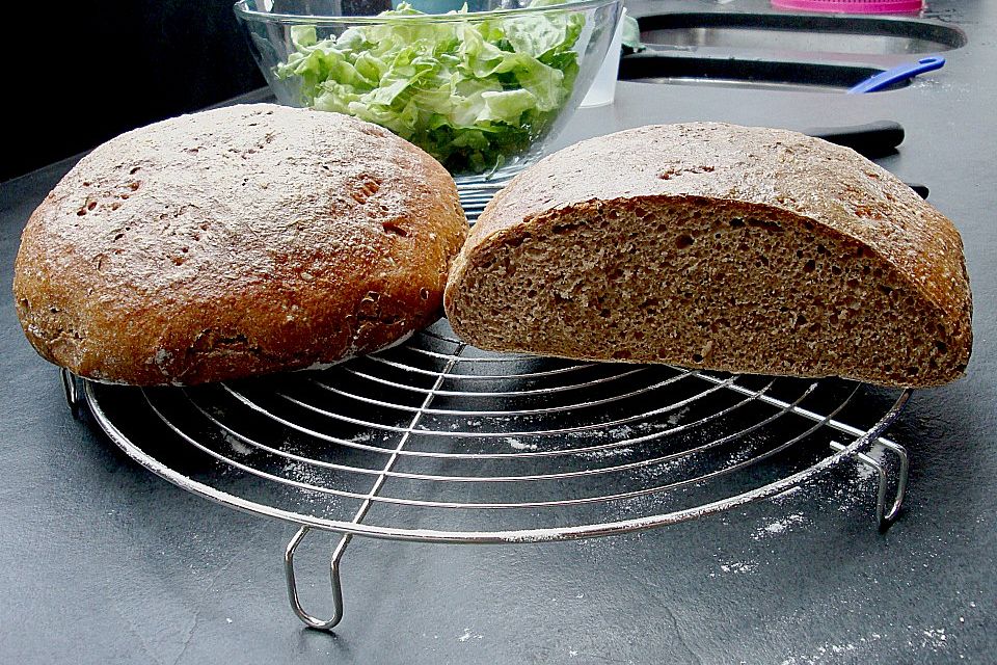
farther from lens, the metal wire of rack or the black knife handle: the black knife handle
camera depth of the halved bread loaf at pixel <719, 261>: 54.7 centimeters
point <562, 264> distance to camera: 55.9 centimeters
point <120, 478> depth: 53.5 centimeters
point <105, 463> depth (from camera): 54.3 centimeters
